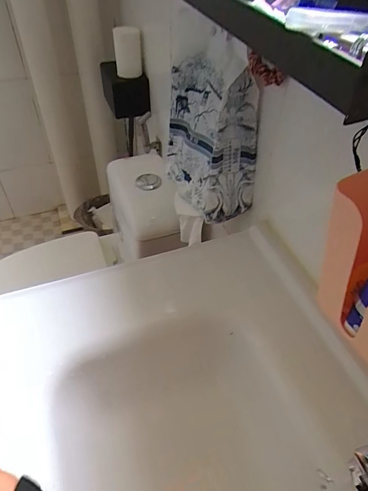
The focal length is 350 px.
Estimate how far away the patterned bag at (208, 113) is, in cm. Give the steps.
Edge pixels: (217, 29), (208, 223)
Physical span ≈ 36.9 cm
Span in pixels = √((217 - 208)² + (223 - 29)²) = 194 px
Distance = focal length · physical span / span in pixels = 350 · 36.9 / 194 = 66.6 cm
